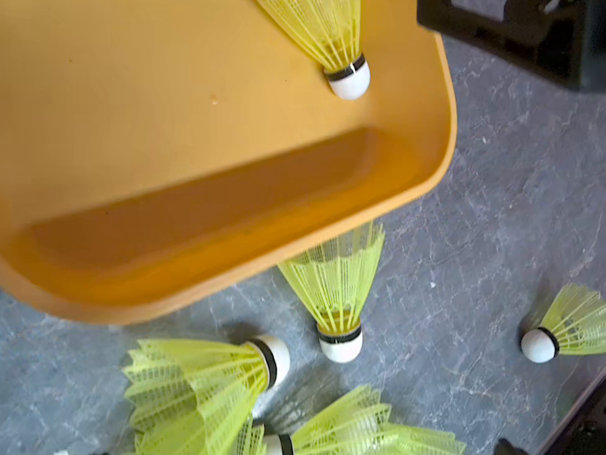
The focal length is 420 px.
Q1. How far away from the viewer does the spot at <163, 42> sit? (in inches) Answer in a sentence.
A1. Looking through the camera, the spot at <163, 42> is about 8.7 in away.

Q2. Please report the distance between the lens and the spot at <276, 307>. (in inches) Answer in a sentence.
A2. The camera is separated from the spot at <276, 307> by 9.9 in.

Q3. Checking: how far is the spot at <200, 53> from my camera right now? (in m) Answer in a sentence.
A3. In this image, the depth of the spot at <200, 53> is roughly 0.232 m.

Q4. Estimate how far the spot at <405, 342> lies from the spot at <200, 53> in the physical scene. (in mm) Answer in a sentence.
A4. The straight-line distance between the spot at <200, 53> and the spot at <405, 342> is 227 mm.

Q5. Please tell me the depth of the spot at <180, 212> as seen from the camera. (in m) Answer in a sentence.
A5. The camera sees the spot at <180, 212> at a depth of 0.219 m.

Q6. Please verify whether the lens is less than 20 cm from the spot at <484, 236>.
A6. no

